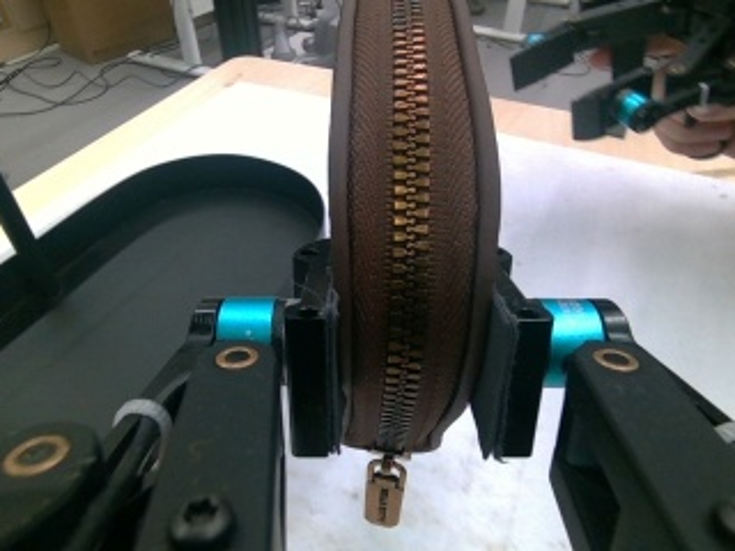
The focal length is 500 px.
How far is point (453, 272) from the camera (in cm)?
8.3
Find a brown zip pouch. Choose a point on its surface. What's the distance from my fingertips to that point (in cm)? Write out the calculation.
Where the fingertips would meet: pixel (398, 284), depth ≈ 11.2 cm
Brown zip pouch: pixel (412, 134), depth ≈ 8.0 cm
Forward = object depth - fingertip depth = 8.0 - 11.2 = -3.2 cm
Right of the fingertips ≈ 0.0 cm
Down from the fingertips ≈ -2.5 cm
Total distance = sqrt(forward^2 + right^2 + down^2) = sqrt((-3.2)^2 + 0.0^2 + (-2.5)^2) = 4.1 cm
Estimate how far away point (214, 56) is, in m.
2.258
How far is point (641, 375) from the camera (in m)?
0.068
